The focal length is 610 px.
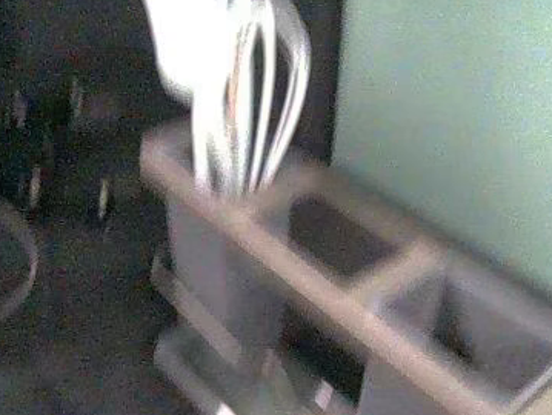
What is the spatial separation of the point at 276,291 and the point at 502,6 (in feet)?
1.82

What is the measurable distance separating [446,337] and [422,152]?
2.203 feet

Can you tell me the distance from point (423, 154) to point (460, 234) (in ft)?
0.43

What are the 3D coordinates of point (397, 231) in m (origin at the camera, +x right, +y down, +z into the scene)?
(0.054, 0.011, 0.269)

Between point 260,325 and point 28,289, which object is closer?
point 260,325

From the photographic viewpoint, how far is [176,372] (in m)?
0.38

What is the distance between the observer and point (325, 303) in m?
0.23

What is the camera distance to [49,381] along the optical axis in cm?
38.8

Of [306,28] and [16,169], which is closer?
[16,169]

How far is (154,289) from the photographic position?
0.46m

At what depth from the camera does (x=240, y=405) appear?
1.206ft

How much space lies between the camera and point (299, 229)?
29.4 centimetres

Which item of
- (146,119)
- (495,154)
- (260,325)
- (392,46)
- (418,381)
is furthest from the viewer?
(392,46)

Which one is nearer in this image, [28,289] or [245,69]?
[245,69]

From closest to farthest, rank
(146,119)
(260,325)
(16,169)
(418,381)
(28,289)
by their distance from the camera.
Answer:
(418,381)
(260,325)
(16,169)
(28,289)
(146,119)

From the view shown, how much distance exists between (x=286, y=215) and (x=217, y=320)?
3.25 inches

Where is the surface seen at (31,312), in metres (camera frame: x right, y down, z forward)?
(-0.179, 0.077, 0.436)

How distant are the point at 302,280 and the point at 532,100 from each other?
0.61m

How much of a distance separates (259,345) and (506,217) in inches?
22.62

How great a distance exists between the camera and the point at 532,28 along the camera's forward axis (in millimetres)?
715

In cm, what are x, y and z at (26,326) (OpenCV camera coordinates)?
(-17.8, 8.5, 42.5)

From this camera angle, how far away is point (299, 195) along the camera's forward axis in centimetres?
28.7

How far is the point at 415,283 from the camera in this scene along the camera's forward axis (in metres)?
0.24
